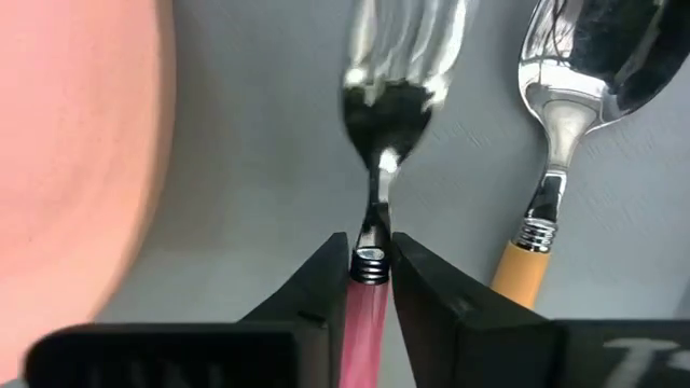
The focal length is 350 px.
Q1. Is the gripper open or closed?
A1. Closed, or nearly so

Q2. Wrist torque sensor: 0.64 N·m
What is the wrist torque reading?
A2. The wrist torque reads 0.64 N·m.

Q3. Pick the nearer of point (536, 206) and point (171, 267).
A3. point (536, 206)

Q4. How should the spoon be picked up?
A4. Grip it by the handle

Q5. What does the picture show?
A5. A black gripper is at the neck of a pink-handled fork on a grey surface, with an orange-handled spoon to the right and a pink rounded object to the left.

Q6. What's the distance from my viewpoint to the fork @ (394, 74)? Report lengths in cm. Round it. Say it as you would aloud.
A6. eleven centimetres

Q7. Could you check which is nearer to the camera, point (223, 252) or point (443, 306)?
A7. point (443, 306)

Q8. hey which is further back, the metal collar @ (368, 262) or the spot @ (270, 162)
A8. the spot @ (270, 162)

